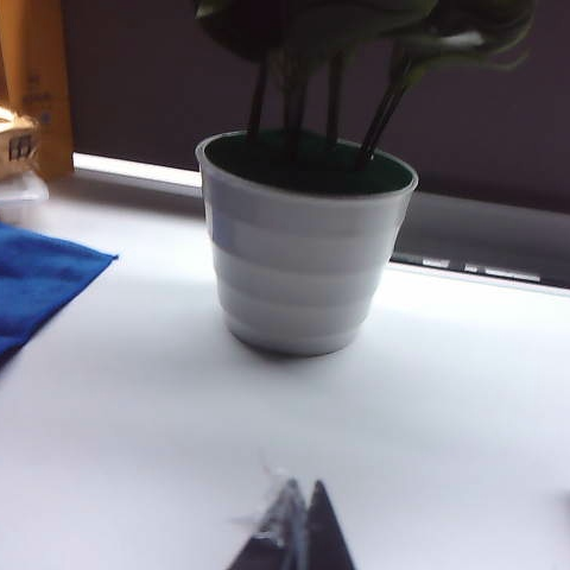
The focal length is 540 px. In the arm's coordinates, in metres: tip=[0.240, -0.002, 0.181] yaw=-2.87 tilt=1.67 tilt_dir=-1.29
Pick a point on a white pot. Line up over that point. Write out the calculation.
White pot: at (299, 258)
Spot straight below the gripper: below the picture
Offset right in the picture ≈ -0.022 m
Offset up in the picture ≈ 0.256 m
Picture right, in the arm's axes = (cos(yaw), sin(yaw)) = (cos(-2.87), sin(-2.87)) = (-0.963, -0.268)
Picture up, in the arm's axes = (-sin(yaw), cos(yaw)) = (0.268, -0.963)
Move = offset right × picture right + offset up × picture up = -0.022 × (-0.963, -0.268) + 0.256 × (0.268, -0.963) = (0.090, -0.241) m
Goal = tip + move = (0.240, -0.002) + (0.090, -0.241) = (0.330, -0.243) m
Distance to move = √(0.090² + (-0.241)²) = 0.257 m
Lined up already (within 0.02 m)? 0.257 ≥ 0.02, so no
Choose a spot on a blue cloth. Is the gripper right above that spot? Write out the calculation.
Blue cloth: at (25, 273)
Spot straight below the gripper: below the picture
Offset right in the picture ≈ -0.247 m
Offset up in the picture ≈ 0.333 m
Picture right, in the arm's axes = (cos(yaw), sin(yaw)) = (cos(-2.87), sin(-2.87)) = (-0.963, -0.268)
Picture up, in the arm's axes = (-sin(yaw), cos(yaw)) = (0.268, -0.963)
Move = offset right × picture right + offset up × picture up = -0.247 × (-0.963, -0.268) + 0.333 × (0.268, -0.963) = (0.327, -0.254) m
Goal = tip + move = (0.240, -0.002) + (0.327, -0.254) = (0.567, -0.256) m
Distance to move = √(0.327² + (-0.254)²) = 0.414 m
Lined up (within 0.02 m)? 0.414 ≥ 0.02, so no
